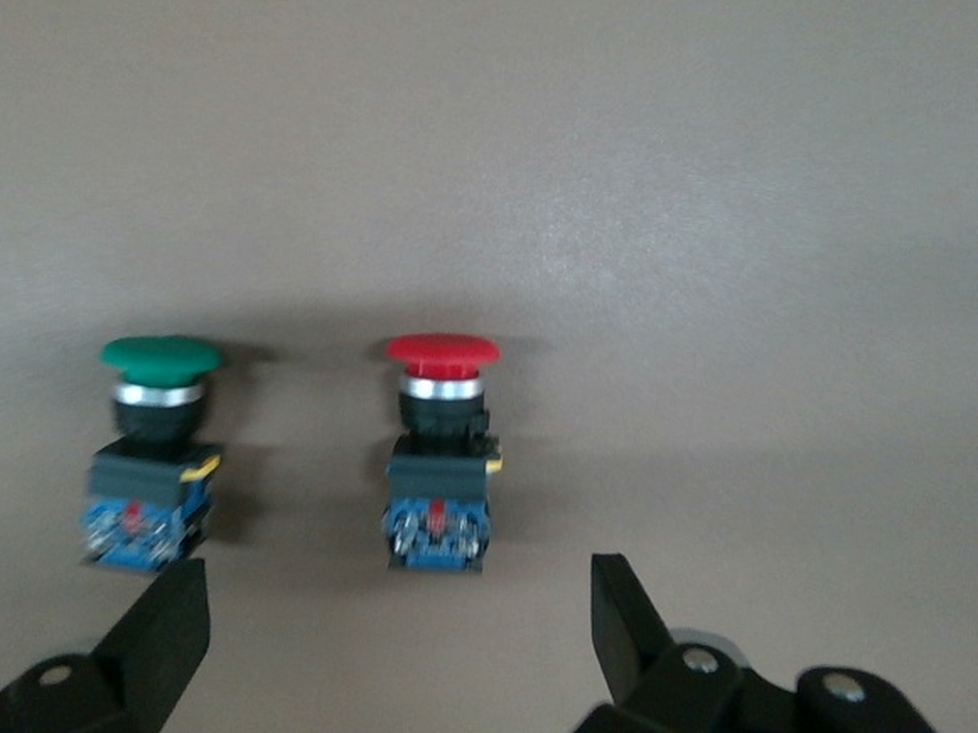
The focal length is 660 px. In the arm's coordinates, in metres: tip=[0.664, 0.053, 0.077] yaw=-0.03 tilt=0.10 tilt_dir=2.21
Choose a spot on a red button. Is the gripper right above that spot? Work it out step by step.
Red button: at (444, 449)
Going straight down, the gripper lands at: (419, 502)
Error right in the image ≈ 0.008 m
Error up in the image ≈ 0.017 m
Image right, in the arm's axes = (cos(yaw), sin(yaw)) = (cos(-0.03), sin(-0.03)) = (1.000, -0.030)
Image up, in the arm's axes = (-sin(yaw), cos(yaw)) = (0.030, 1.000)
Move = error right × image right + error up × image up = 0.008 × (1.000, -0.030) + 0.017 × (0.030, 1.000) = (0.009, 0.017) m
Target = tip + move = (0.664, 0.053) + (0.009, 0.017) = (0.673, 0.070) m
Distance to move = √(0.009² + 0.017²) = 0.019 m
Lined up (within 0.02 m)? 0.019 < 0.02, so yes
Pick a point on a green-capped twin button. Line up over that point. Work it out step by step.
Green-capped twin button: at (154, 449)
Going straight down, the gripper lands at: (419, 502)
Error right in the image ≈ -0.095 m
Error up in the image ≈ 0.016 m
Image right, in the arm's axes = (cos(yaw), sin(yaw)) = (cos(-0.03), sin(-0.03)) = (1.000, -0.030)
Image up, in the arm's axes = (-sin(yaw), cos(yaw)) = (0.030, 1.000)
Move = error right × image right + error up × image up = -0.095 × (1.000, -0.030) + 0.016 × (0.030, 1.000) = (-0.095, 0.019) m
Target = tip + move = (0.664, 0.053) + (-0.095, 0.019) = (0.569, 0.072) m
Distance to move = √((-0.095)² + 0.019²) = 0.097 m
Lined up before moving (within 0.02 m)? 0.097 ≥ 0.02, so no
